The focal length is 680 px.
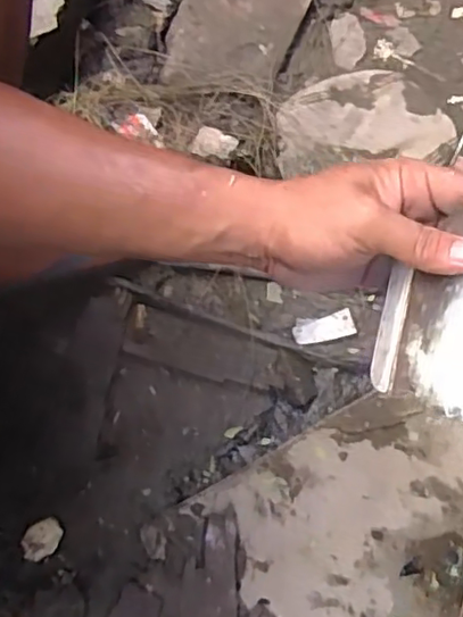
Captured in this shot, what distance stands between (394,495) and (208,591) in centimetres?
20.7

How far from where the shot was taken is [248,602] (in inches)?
25.83

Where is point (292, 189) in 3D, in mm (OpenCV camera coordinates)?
(35, -67, 384)

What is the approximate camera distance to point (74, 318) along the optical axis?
2.492 feet

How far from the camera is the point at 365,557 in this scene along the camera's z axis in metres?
0.672

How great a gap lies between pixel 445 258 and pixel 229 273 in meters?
0.451

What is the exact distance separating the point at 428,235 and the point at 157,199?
0.155 m

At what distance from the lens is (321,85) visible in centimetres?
88.7

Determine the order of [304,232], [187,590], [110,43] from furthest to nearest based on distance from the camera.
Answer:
[110,43] > [187,590] > [304,232]

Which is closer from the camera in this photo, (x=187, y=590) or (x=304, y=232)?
(x=304, y=232)

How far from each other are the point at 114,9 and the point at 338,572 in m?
0.744

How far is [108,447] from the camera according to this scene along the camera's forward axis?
0.715 m

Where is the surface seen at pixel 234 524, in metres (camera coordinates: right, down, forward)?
(0.004, 0.216, 0.691)

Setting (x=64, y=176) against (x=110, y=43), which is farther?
(x=110, y=43)

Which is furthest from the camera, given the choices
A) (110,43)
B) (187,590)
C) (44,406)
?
(110,43)

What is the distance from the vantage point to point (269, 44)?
35.99 inches

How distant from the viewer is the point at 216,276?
31.13 inches

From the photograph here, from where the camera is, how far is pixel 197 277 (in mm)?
795

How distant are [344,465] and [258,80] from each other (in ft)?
1.647

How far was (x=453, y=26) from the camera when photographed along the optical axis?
3.097 ft

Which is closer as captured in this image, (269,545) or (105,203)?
(105,203)

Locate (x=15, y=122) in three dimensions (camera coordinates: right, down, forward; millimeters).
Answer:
(-128, -111, 407)

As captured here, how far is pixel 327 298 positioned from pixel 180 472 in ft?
0.830
